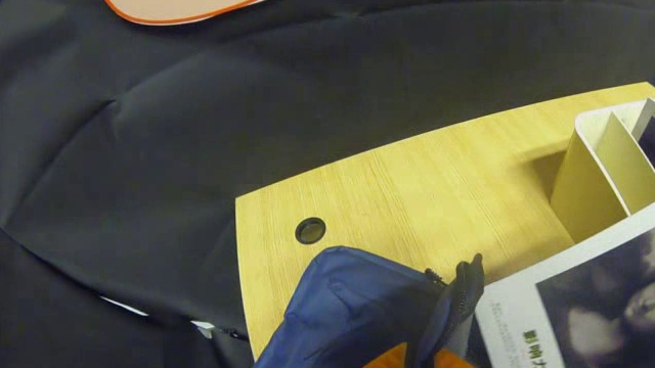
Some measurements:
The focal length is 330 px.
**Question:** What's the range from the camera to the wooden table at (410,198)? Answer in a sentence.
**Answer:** The estimated depth of the wooden table at (410,198) from the camera is 22.0 inches.

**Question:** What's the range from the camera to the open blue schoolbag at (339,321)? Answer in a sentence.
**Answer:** The estimated depth of the open blue schoolbag at (339,321) from the camera is 14.4 inches.

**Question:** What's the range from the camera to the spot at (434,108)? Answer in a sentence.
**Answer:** The estimated depth of the spot at (434,108) from the camera is 22.5 inches.

